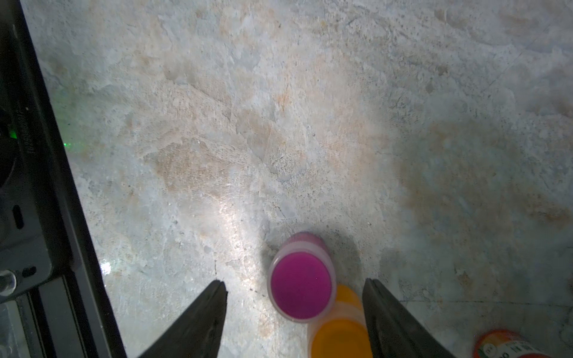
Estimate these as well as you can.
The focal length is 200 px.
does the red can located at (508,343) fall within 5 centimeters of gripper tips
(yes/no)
no
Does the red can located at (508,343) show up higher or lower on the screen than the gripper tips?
lower
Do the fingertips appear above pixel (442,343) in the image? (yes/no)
yes
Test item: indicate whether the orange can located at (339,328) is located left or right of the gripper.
right
